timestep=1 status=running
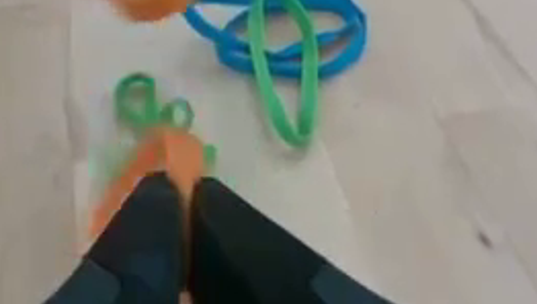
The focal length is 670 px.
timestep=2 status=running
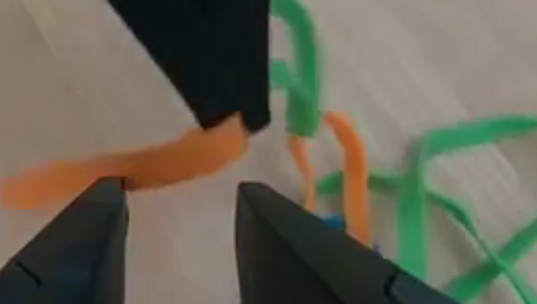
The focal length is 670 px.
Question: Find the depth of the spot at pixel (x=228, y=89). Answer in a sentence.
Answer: Looking through the camera, the spot at pixel (x=228, y=89) is about 10.2 cm away.

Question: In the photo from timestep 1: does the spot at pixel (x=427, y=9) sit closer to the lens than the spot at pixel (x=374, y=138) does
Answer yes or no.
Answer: no

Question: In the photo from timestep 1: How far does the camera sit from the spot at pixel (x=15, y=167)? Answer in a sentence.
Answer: The camera sees the spot at pixel (x=15, y=167) at a depth of 22.7 cm.

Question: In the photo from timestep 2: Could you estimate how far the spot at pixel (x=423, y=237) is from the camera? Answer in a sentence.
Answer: The depth of the spot at pixel (x=423, y=237) is 18.8 cm.

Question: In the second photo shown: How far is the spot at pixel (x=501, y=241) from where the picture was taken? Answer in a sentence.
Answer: The camera depth at the spot at pixel (x=501, y=241) is 19.3 cm.

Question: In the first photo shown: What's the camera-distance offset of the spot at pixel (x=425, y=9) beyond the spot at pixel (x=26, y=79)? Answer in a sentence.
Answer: The spot at pixel (x=425, y=9) is more remote from the camera than the spot at pixel (x=26, y=79) by 6.0 cm.

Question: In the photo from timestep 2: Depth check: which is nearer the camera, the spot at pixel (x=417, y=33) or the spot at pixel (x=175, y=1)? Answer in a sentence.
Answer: Of the spot at pixel (x=175, y=1) and the spot at pixel (x=417, y=33), the one nearer the lens is the spot at pixel (x=175, y=1).

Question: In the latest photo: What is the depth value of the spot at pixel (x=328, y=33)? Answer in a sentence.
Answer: The spot at pixel (x=328, y=33) has a depth from the camera of 20.0 cm.

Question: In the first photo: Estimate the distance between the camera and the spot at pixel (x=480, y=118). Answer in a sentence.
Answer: From where the picture was taken, the spot at pixel (x=480, y=118) is about 27.5 cm away.

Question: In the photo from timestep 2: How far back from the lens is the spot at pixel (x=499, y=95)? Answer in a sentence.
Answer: The estimated depth of the spot at pixel (x=499, y=95) from the camera is 20.5 cm.

